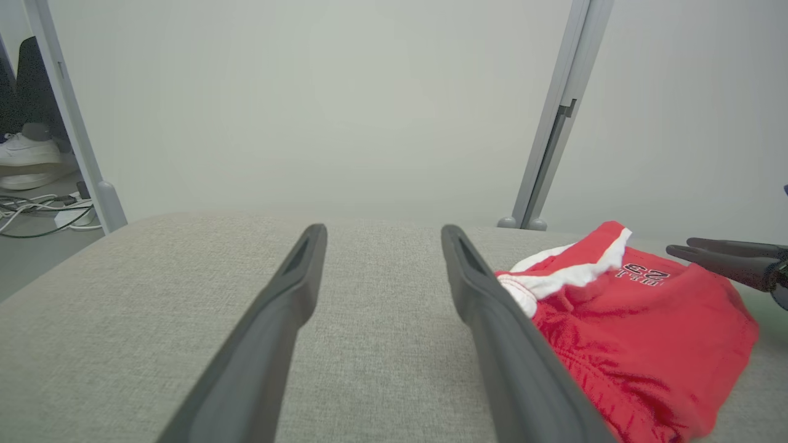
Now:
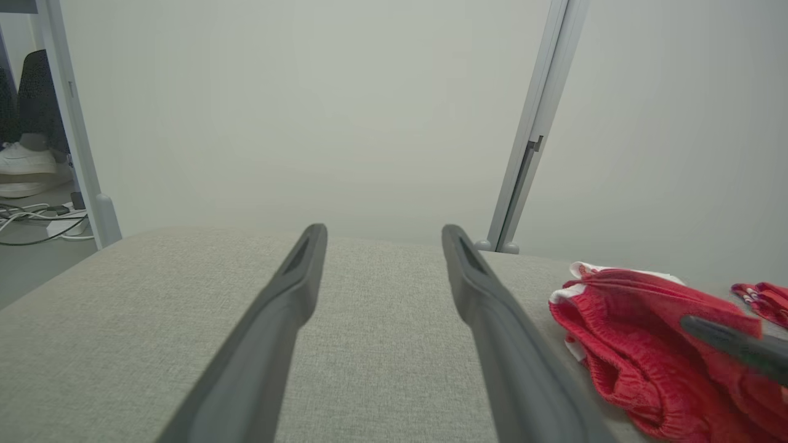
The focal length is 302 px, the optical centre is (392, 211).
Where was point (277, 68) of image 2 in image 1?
[278, 34]
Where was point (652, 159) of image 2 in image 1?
[697, 123]
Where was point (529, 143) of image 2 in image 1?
[560, 107]
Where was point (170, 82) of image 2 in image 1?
[163, 57]
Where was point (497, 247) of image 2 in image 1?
[523, 224]
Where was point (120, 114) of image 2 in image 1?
[115, 95]
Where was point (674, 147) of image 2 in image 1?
[722, 108]
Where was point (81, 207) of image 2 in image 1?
[87, 196]
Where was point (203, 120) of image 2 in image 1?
[202, 97]
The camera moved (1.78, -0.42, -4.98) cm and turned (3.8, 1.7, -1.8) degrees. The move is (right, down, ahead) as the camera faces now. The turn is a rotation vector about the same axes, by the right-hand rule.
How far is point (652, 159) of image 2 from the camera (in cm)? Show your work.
Match in image 1: (697, 123)
Lens distortion: too large to triangulate
Estimated depth ≈ 65.0 cm
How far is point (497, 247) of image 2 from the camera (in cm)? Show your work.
Match in image 1: (523, 224)
Lens distortion: small
Corrected for the turn = (523, 224) rotated by (-3.8, -1.7, 1.8) degrees = (512, 248)
Parallax in x = 512 − 497 = 15 px
Pixels from centre = 512 − 392 = 120 px
Depth = (focal length × move right − pixels from centre × move ahead) ÷ parallax = (302 × 1.78 − 120 × (-4.98)) ÷ 15 = (537.56 − (-597.6)) ÷ 15 = 1135.16 ÷ 15 = 75.7 cm
